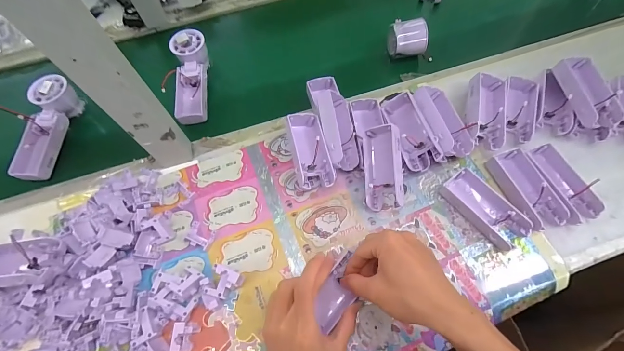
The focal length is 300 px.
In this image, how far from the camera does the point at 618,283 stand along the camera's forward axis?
23.20 inches

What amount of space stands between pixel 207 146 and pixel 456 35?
575 millimetres

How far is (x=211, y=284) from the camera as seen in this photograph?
34.7 centimetres

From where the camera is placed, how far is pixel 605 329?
1.914ft

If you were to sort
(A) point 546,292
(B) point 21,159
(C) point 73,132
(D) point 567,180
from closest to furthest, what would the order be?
(A) point 546,292, (D) point 567,180, (B) point 21,159, (C) point 73,132

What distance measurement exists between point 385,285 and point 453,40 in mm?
597

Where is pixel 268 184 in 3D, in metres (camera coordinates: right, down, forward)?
(-0.061, 0.013, 0.416)

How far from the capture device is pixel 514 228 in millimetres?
373

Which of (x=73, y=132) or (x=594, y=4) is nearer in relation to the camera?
(x=73, y=132)

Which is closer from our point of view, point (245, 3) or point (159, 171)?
point (159, 171)

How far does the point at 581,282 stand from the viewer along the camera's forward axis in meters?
0.629

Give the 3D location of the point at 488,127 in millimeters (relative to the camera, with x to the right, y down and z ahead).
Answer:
(248, -68, 415)

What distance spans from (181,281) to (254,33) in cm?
58.7

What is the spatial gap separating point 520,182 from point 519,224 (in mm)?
71

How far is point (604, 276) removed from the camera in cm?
60.8

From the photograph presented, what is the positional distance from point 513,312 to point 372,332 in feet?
0.581

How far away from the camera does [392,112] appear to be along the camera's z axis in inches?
17.06

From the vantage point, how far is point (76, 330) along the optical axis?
1.049 feet

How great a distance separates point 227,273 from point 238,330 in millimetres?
68

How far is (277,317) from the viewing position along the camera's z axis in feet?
0.967

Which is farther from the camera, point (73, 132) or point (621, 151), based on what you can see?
point (73, 132)

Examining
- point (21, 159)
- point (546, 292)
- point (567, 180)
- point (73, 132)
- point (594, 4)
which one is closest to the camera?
point (546, 292)

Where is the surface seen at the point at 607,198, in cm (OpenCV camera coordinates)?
(39.4, 3.1, 39.4)
